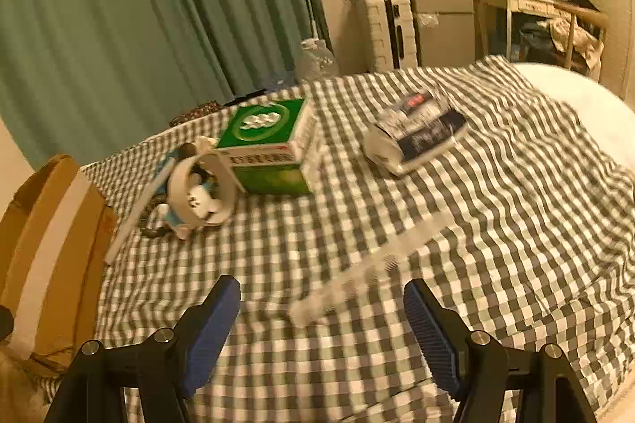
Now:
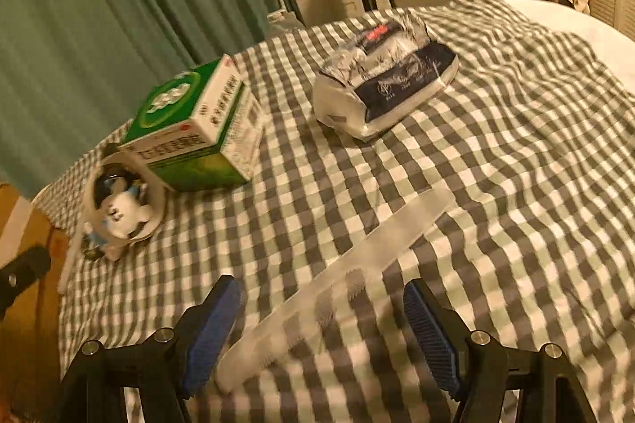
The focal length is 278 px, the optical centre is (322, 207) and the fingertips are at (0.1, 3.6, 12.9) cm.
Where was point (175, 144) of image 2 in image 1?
[267, 157]
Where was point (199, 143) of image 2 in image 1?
[288, 160]
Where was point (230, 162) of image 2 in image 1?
[304, 178]
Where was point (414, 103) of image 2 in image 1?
[434, 153]
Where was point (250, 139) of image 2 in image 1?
[314, 162]
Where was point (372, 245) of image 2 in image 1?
[400, 242]
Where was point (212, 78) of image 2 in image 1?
[301, 115]
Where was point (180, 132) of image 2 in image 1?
[275, 150]
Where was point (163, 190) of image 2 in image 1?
[235, 189]
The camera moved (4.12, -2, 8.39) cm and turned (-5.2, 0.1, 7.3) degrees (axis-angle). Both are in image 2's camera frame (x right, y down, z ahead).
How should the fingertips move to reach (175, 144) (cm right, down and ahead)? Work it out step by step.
Match in image 1: (267, 157)
Lens distortion: too large to triangulate
Depth ≈ 16.8 cm
Right of the camera ≈ -10.1 cm
Down from the camera ≈ -4.3 cm
From the fingertips = (right, down, depth) - fingertips = (-10.1, -4.3, 16.8) - (0.1, 3.6, 12.9) = (-10.2, -7.9, 3.9) cm
Would closing now pinch that exact spot? no
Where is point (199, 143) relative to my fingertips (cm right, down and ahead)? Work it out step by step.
Match in image 1: (288, 160)
Lens distortion: too large to triangulate
Depth ≈ 16.8 cm
Right of the camera ≈ -8.1 cm
Down from the camera ≈ -4.2 cm
From the fingertips = (right, down, depth) - fingertips = (-8.1, -4.2, 16.8) - (0.1, 3.6, 12.9) = (-8.2, -7.8, 3.9) cm
Would closing now pinch that exact spot? no
